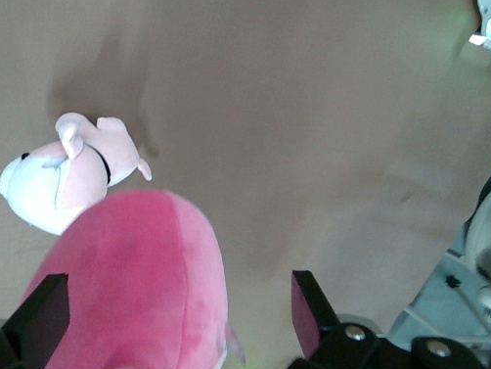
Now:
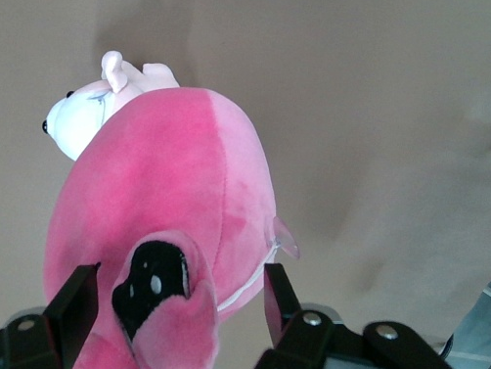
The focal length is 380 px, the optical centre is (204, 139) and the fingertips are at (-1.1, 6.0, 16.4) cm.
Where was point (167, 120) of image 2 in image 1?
[135, 238]
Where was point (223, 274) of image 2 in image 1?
out of view
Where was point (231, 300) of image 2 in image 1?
out of view
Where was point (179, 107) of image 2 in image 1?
[147, 222]
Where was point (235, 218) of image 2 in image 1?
[192, 337]
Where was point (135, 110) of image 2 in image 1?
[103, 221]
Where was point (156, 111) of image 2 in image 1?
[125, 225]
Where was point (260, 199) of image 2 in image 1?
[215, 311]
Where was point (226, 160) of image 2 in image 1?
[187, 281]
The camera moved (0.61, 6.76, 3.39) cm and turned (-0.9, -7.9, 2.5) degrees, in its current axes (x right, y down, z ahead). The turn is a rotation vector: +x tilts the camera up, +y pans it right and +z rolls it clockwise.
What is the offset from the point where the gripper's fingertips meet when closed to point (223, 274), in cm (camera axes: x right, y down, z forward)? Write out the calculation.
In image 1: out of view, so can't triangulate
Estimated depth ≈ 15.0 cm
Right of the camera = (x - centre x) * depth / focal length = (223 - 204) * 15.0 / 380 = 0.8 cm
Down from the camera = (y - centre y) * depth / focal length = (274 - 139) * 15.0 / 380 = 5.3 cm
From the fingertips = (right, down, depth) - fingertips = (0.8, 5.3, 15.0) - (-1.1, 6.0, 16.4) = (1.9, -0.7, -1.4) cm
Between the fingers? yes
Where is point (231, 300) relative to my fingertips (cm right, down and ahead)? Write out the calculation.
In image 1: out of view, so can't triangulate
Estimated depth ≈ 15.4 cm
Right of the camera = (x - centre x) * depth / focal length = (231 - 204) * 15.4 / 380 = 1.1 cm
Down from the camera = (y - centre y) * depth / focal length = (300 - 139) * 15.4 / 380 = 6.5 cm
From the fingertips = (right, down, depth) - fingertips = (1.1, 6.5, 15.4) - (-1.1, 6.0, 16.4) = (2.2, 0.5, -1.0) cm
Between the fingers? maybe
